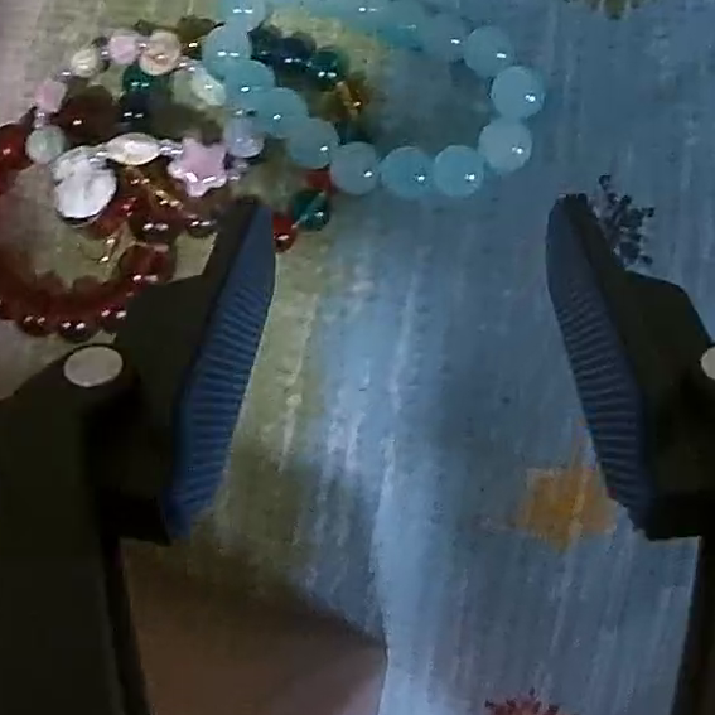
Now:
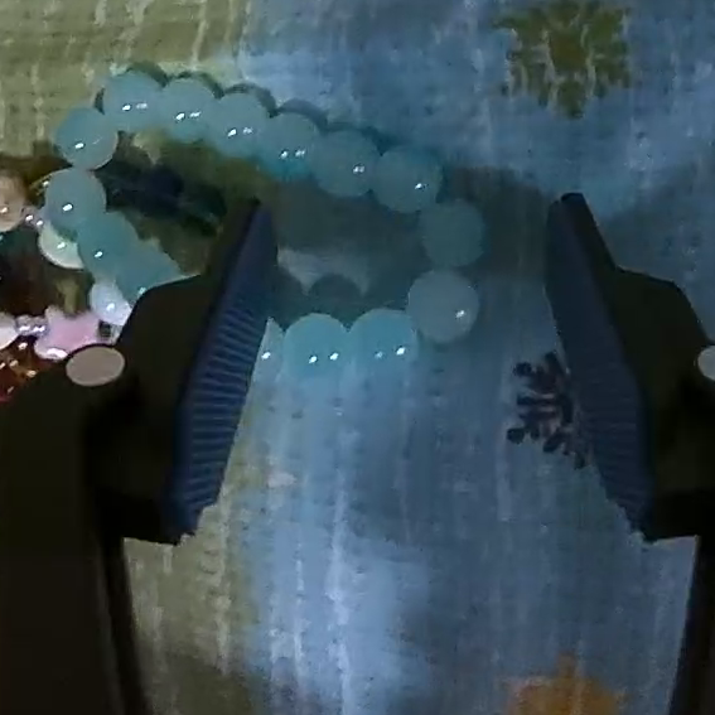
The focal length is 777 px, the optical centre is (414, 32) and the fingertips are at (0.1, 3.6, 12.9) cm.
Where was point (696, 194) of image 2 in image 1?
[697, 84]
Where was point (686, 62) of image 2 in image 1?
out of view
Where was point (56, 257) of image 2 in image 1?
[204, 95]
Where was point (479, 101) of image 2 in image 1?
[548, 2]
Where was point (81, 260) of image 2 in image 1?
[226, 97]
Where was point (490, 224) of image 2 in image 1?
[546, 87]
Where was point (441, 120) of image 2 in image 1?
[519, 13]
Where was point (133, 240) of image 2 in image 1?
[270, 85]
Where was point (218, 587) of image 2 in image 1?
[293, 385]
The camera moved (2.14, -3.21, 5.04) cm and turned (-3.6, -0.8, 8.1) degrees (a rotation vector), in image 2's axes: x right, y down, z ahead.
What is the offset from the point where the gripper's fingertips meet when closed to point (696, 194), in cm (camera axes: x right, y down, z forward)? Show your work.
In image 1: (697, 84)
Lens distortion: noticeable, but triangulation still works here
With the camera's turn undone = (697, 84) rotated by (3.6, 0.8, -8.1) degrees = (710, -6)
Parallax in y = -6 − 194 = -200 px
Pixels from centre = -6 − 32 = -38 px
Depth = (focal length × move down − pixels from centre × move ahead) / parallax = (777 × (-3.21) − (-38) × 5.04) / (-200) = (-2494.17 − (-191.52)) / (-200) = -2302.65 / (-200) = 11.5 cm
Right of the camera ≈ 4.5 cm
Down from the camera ≈ 2.6 cm
Offset = (right, down, depth) − fingertips = (4.5, 2.6, 11.5) − (0.1, 3.6, 12.9) = (4.4, -1.0, -1.4) cm
Would the fingertips close on that exact spot? maybe
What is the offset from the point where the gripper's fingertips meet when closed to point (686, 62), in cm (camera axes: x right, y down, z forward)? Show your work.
In image 1: out of view, so can't triangulate
Estimated depth ≈ 11.5 cm
Right of the camera ≈ 4.2 cm
Down from the camera ≈ 0.5 cm
Offset = (right, down, depth) − fingertips = (4.2, 0.5, 11.5) − (0.1, 3.6, 12.9) = (4.1, -3.1, -1.4) cm
Would the fingertips close on that exact spot? no
